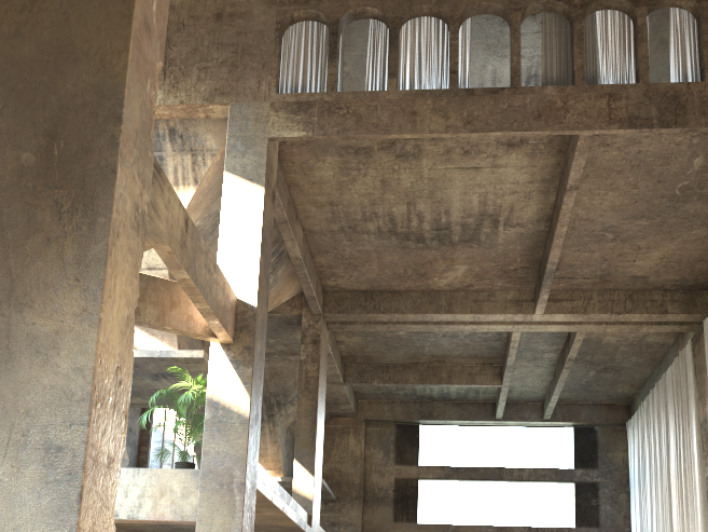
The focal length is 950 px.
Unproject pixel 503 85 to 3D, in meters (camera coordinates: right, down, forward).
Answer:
(3.20, -3.79, 21.21)

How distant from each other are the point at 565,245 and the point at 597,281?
196cm

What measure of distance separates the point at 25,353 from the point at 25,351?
0.05ft

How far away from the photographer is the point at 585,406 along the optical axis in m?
28.5

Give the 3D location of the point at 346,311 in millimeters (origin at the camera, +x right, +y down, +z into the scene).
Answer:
(-165, 987, 20632)

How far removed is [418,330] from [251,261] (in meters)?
8.81

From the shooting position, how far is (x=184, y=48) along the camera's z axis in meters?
14.7

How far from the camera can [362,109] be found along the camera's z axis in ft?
45.8

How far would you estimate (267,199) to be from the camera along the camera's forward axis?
1380 cm

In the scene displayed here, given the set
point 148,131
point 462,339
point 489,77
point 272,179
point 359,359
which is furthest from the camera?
point 359,359

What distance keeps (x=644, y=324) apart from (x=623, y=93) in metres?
8.19

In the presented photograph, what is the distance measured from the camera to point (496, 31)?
19.6 metres

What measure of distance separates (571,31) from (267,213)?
5108 millimetres

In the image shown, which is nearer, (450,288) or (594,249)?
(594,249)

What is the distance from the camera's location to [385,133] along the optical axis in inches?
543

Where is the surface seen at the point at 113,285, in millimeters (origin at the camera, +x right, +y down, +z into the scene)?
(-1464, 120, 5794)

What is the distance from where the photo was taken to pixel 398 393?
92.8ft

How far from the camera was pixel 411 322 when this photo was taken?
2110 centimetres

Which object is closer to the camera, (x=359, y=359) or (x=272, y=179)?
(x=272, y=179)

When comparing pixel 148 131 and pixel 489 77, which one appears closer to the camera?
pixel 148 131

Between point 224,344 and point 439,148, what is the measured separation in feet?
15.9

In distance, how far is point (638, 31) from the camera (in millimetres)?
14009

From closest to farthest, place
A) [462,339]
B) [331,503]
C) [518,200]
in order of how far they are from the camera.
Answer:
[518,200] < [462,339] < [331,503]
